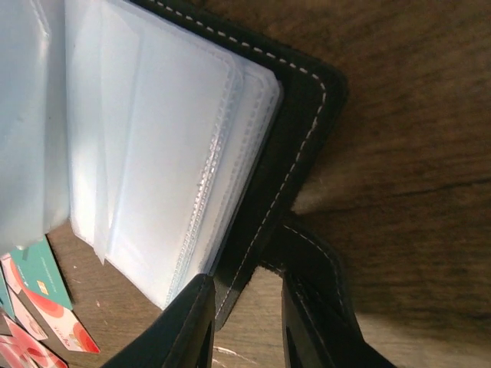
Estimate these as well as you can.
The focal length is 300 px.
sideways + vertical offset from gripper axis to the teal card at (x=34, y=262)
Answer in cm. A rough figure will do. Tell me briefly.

Shift 14 centimeters to the left and 5 centimeters down.

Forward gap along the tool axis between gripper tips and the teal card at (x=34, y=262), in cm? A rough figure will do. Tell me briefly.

8 centimeters along the approach axis.

